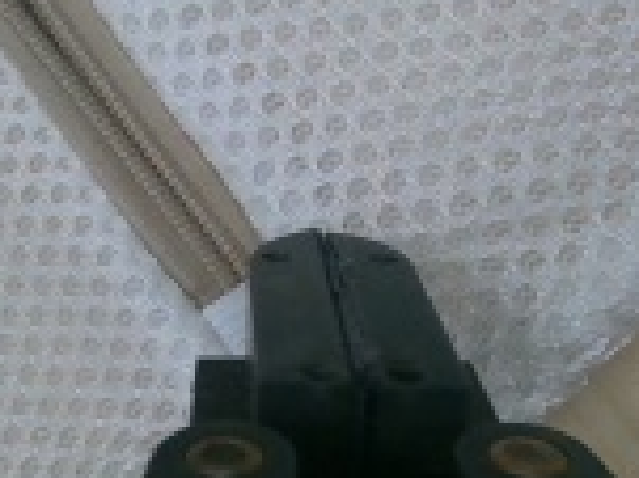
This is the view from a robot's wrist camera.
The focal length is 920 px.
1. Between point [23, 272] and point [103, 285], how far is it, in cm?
1.2
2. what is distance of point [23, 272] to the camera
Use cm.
12.2
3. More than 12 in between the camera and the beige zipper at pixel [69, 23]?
no
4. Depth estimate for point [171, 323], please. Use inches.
4.6
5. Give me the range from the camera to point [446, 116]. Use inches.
4.5
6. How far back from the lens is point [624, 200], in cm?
10.9
